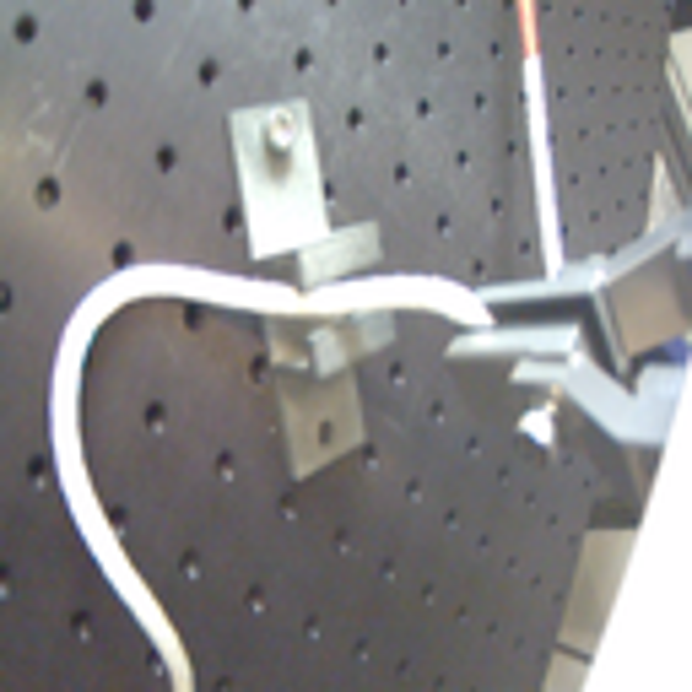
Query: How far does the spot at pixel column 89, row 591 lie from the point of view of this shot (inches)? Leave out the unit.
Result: 5.5
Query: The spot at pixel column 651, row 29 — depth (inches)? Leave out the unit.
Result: 13.6
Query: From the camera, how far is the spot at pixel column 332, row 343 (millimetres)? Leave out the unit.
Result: 153
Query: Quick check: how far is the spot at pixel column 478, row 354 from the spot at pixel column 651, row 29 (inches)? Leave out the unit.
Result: 13.3
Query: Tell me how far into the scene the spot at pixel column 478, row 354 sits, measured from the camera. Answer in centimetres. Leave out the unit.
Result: 12.4
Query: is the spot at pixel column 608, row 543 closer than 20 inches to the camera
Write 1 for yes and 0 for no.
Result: 0
